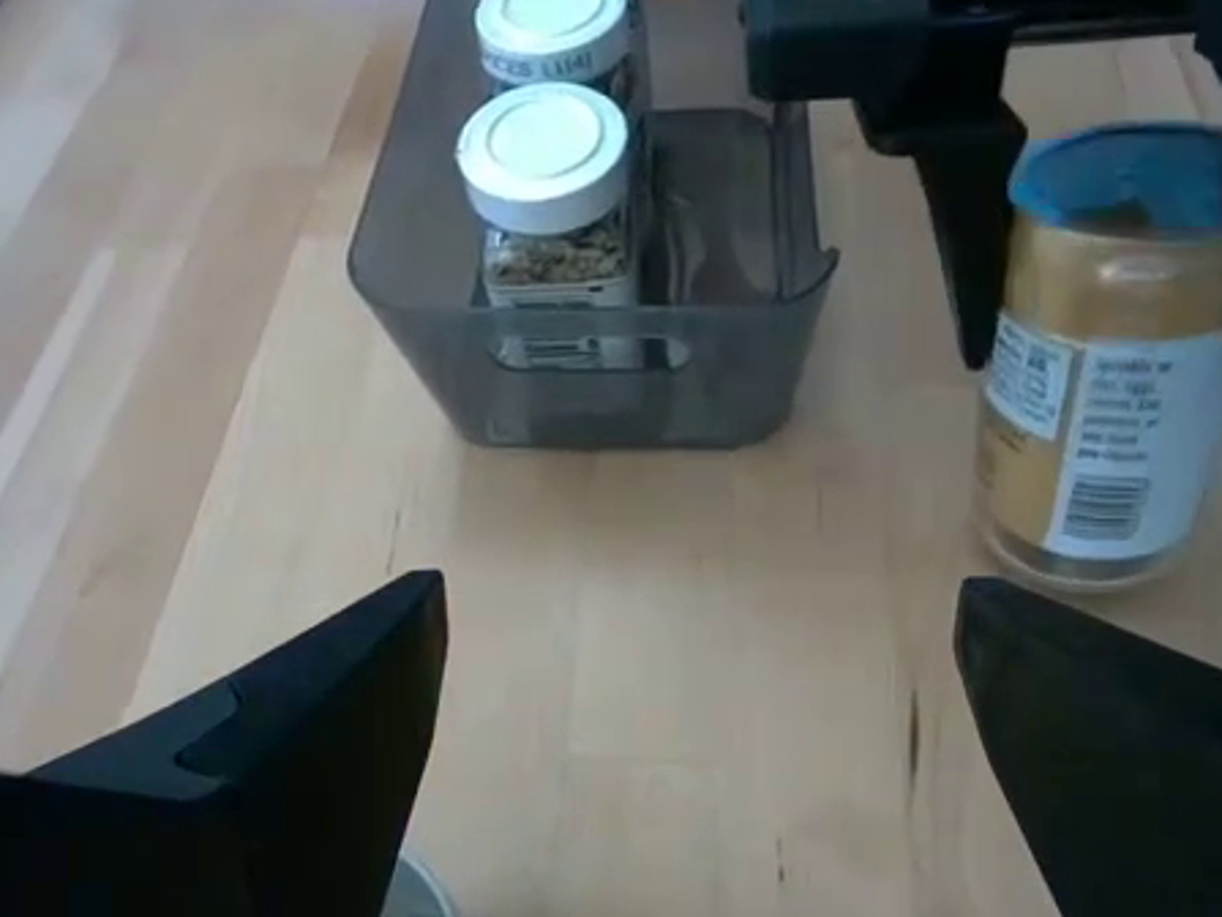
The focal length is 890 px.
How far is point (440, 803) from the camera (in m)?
0.252
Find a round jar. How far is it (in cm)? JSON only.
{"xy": [1116, 361], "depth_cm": 19.3}
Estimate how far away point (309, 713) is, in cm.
7.0
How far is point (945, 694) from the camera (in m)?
0.253
